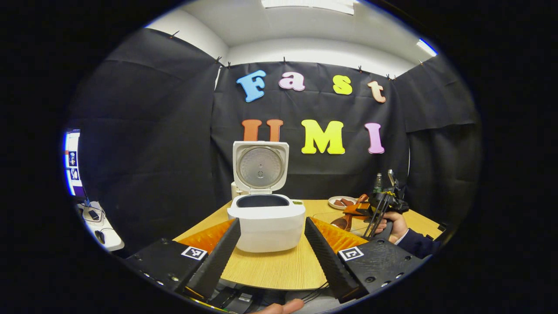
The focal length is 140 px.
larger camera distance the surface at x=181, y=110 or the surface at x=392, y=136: surface at x=392, y=136
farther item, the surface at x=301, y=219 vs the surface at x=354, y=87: surface at x=354, y=87
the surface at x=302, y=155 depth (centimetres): 102.5
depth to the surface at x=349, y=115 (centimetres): 99.3
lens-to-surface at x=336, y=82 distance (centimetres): 97.7
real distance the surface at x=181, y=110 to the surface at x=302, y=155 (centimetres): 93.9
